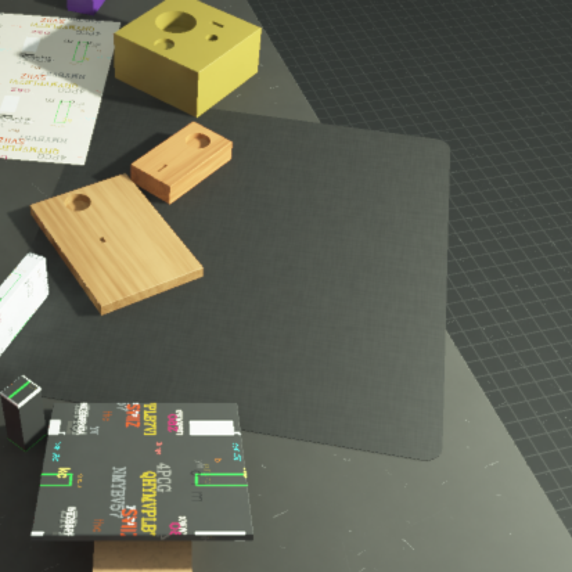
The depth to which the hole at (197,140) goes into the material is 0.007m.
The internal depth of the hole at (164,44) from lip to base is 0.005m.
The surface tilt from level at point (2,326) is 90 deg.
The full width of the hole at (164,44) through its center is 0.024m.
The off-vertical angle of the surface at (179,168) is 89 deg.
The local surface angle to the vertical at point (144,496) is 71 deg.
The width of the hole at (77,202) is 0.028m.
